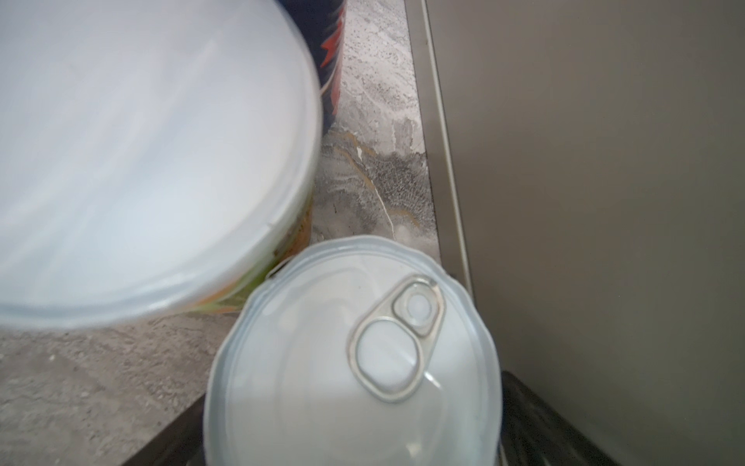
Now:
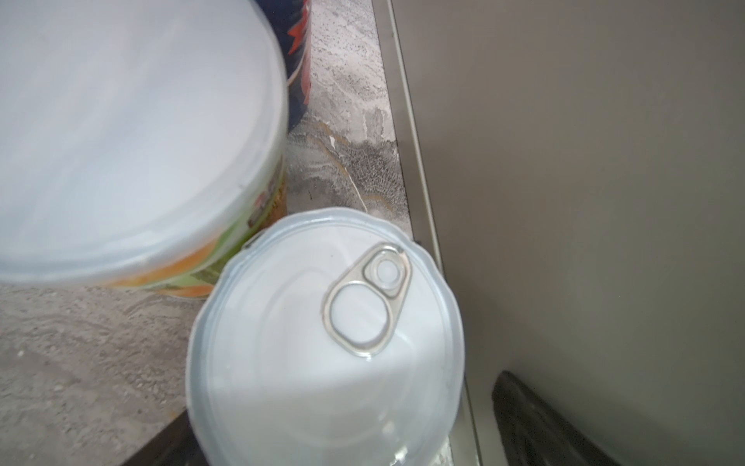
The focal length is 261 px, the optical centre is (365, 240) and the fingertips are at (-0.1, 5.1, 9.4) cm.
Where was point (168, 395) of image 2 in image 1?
[187, 408]
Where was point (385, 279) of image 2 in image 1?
[415, 315]
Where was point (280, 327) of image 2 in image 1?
[303, 364]
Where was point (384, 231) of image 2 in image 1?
[416, 261]
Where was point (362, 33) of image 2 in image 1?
[394, 40]
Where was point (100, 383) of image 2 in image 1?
[123, 392]
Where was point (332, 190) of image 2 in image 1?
[358, 204]
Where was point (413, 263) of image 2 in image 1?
[447, 298]
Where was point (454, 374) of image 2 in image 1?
[489, 425]
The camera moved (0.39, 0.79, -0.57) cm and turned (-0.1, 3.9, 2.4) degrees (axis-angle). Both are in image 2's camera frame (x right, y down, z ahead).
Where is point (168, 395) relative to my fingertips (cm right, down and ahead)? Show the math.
Match in image 1: (187, 408)
Lens distortion: small
Without the rotation = (187, 408) rotated by (0.1, -3.9, -2.4) degrees = (168, 424)
Shift in y = 424 - 395 = 29 px
Pixels from centre = 424 - 240 = 184 px
Depth = (focal length * move down - pixels from centre * move ahead) / shift = (261 * 0.79 - 184 * (-0.57)) / 29 = (206.19 - (-104.88)) / 29 = 311.07 / 29 = 10.7 cm
Right of the camera ~ -8.1 cm
Down from the camera ~ 5.9 cm
Offset = (right, down, depth) - fingertips = (-8.1, 5.9, 10.7) - (-0.1, 5.1, 9.4) = (-8.0, 0.8, 1.3) cm
Between the fingers? no
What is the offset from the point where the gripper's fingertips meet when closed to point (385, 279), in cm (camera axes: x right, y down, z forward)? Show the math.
Match in image 1: (415, 315)
Lens distortion: small, but non-square pixels can throw off triangulation
Depth ~ 8.0 cm
Right of the camera = (x - centre x) * depth / focal length = (385 - 365) * 8.0 / 261 = 0.6 cm
Down from the camera = (y - centre y) * depth / focal length = (279 - 240) * 8.0 / 261 = 1.2 cm
Offset = (right, down, depth) - fingertips = (0.6, 1.2, 8.0) - (-0.1, 5.1, 9.4) = (0.7, -3.9, -1.4) cm
Between the fingers? no
